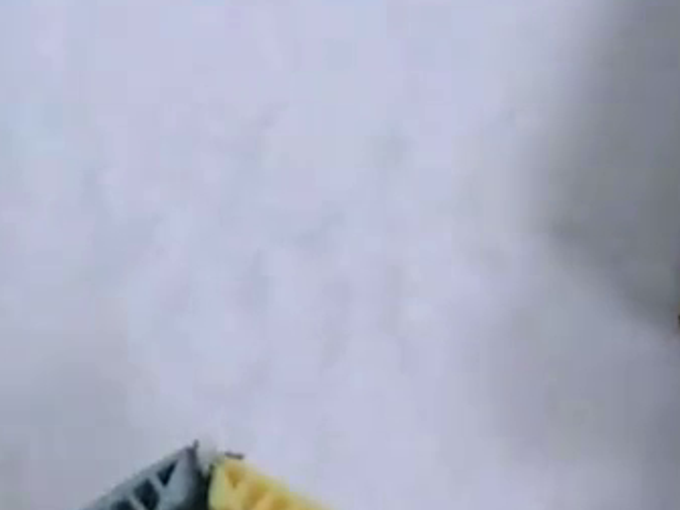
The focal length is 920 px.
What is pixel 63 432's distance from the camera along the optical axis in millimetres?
141

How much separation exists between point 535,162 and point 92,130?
0.078m

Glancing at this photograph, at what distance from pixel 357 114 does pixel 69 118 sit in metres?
0.050

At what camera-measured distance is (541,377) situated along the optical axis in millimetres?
159

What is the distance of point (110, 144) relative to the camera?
0.511ft

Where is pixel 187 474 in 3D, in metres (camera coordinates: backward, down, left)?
(-0.125, 0.030, 0.021)

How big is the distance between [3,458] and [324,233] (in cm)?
6.4

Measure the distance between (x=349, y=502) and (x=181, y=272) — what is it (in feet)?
0.153

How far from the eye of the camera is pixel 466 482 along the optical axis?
0.497 feet

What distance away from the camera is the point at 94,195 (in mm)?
153

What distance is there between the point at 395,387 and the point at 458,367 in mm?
11

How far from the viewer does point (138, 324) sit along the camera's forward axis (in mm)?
148

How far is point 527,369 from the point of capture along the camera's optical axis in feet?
0.520

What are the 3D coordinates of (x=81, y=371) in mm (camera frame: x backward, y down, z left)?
(-144, 19, 42)

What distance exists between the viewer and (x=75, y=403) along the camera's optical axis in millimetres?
143

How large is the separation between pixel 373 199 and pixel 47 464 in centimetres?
7.0

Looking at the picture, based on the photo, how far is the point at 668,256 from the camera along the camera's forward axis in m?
0.169

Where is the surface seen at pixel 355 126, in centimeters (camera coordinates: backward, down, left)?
(-16.4, -2.3, -0.3)
